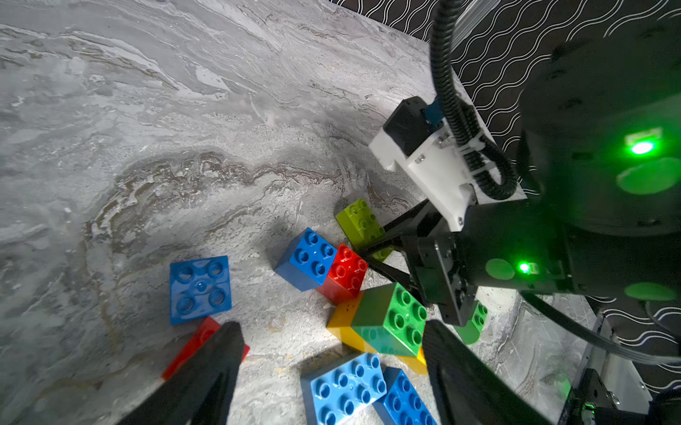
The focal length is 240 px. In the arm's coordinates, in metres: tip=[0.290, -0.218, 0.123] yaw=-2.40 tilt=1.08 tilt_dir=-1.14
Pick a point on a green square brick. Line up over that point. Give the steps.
Green square brick: pixel (388, 322)
Where the gripper would land: (262, 343)
Error right in the image ≈ 0.062 m
Error up in the image ≈ 0.010 m
Image right, in the arm's axes = (cos(yaw), sin(yaw)) = (cos(-2.40), sin(-2.40)) = (-0.737, -0.675)
Image up, in the arm's axes = (-sin(yaw), cos(yaw)) = (0.675, -0.737)
Move = error right · image right + error up · image up = 0.062 · (-0.737, -0.675) + 0.010 · (0.675, -0.737) = (-0.039, -0.049) m
New position = tip + move = (0.290, -0.218) + (-0.039, -0.049) = (0.251, -0.267) m
Distance to move = √((-0.039)² + (-0.049)²) = 0.063 m
Lined up already (within 0.02 m)? 0.063 ≥ 0.02, so no
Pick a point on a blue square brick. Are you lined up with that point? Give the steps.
Blue square brick: pixel (199, 278)
Where the gripper would land: (262, 343)
Error right in the image ≈ -0.052 m
Error up in the image ≈ 0.030 m
Image right, in the arm's axes = (cos(yaw), sin(yaw)) = (cos(-2.40), sin(-2.40)) = (-0.737, -0.675)
Image up, in the arm's axes = (-sin(yaw), cos(yaw)) = (0.675, -0.737)
Move = error right · image right + error up · image up = -0.052 · (-0.737, -0.675) + 0.030 · (0.675, -0.737) = (0.059, 0.013) m
New position = tip + move = (0.290, -0.218) + (0.059, 0.013) = (0.349, -0.205) m
Distance to move = √(0.059² + 0.013²) = 0.060 m
Lined up (within 0.02 m)? 0.060 ≥ 0.02, so no
